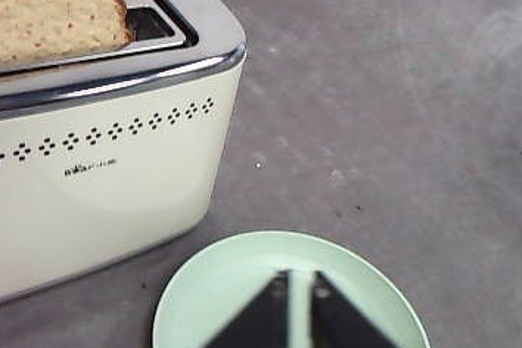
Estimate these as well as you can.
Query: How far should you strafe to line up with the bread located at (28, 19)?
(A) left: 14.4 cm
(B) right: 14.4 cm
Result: A
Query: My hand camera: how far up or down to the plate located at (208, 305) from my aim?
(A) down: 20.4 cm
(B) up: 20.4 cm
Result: A
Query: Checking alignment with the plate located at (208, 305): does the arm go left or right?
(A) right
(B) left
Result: B
